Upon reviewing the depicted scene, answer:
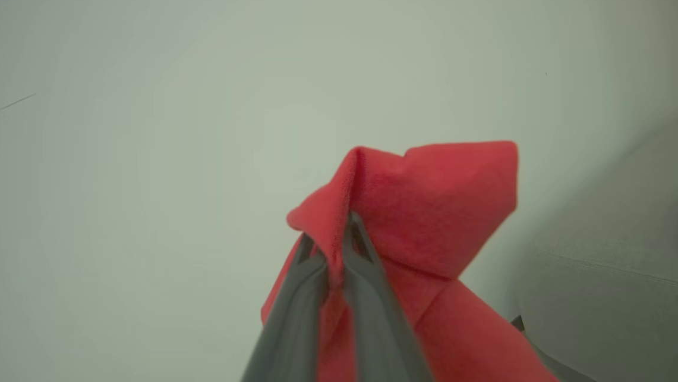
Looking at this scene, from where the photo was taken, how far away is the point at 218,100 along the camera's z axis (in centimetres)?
41.6

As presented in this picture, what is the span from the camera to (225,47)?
40.7cm

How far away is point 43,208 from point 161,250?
15.4cm

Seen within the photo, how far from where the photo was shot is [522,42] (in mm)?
617

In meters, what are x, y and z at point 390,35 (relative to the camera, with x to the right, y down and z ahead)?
(0.089, -0.272, 0.497)

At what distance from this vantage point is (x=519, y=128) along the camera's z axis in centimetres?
64.6

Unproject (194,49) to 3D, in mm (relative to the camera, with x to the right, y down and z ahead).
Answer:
(-202, -197, 393)

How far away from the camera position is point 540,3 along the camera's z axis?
619 millimetres

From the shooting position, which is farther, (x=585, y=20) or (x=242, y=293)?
(x=585, y=20)

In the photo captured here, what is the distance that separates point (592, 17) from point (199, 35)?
927 mm

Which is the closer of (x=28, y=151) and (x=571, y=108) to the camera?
(x=28, y=151)

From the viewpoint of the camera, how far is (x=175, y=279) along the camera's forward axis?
16.84 inches

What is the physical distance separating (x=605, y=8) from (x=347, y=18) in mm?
758

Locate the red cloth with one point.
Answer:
[435,199]

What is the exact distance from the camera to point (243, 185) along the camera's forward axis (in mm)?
449

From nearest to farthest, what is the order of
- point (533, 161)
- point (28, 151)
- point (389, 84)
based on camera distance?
point (28, 151) < point (389, 84) < point (533, 161)

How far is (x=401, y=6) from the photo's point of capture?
0.49 m

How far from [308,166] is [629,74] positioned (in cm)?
97.0
